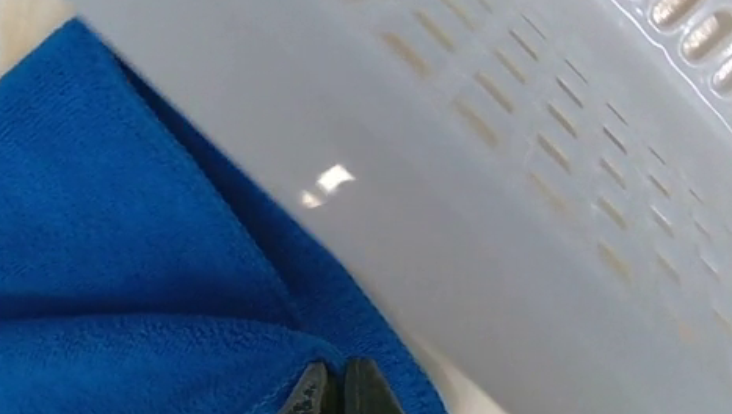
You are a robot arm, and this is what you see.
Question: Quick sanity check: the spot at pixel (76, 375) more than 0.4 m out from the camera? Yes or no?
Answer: no

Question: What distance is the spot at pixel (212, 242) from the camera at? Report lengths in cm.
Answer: approx. 18 cm

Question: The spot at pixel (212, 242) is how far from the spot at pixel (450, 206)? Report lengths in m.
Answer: approx. 0.11 m

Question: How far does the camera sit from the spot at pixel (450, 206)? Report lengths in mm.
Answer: approx. 79 mm

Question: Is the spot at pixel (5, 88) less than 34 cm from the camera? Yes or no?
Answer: yes

